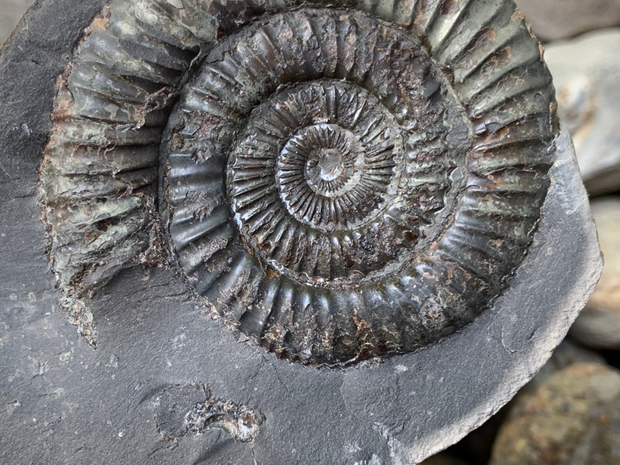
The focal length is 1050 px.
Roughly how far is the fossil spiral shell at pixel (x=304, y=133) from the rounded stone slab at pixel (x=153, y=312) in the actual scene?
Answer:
35 mm.
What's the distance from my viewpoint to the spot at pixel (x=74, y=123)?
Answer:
147 mm.
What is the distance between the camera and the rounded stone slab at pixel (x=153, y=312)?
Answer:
157 mm.
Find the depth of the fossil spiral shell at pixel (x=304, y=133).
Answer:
148 mm.
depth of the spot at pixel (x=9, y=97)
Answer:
151 mm.
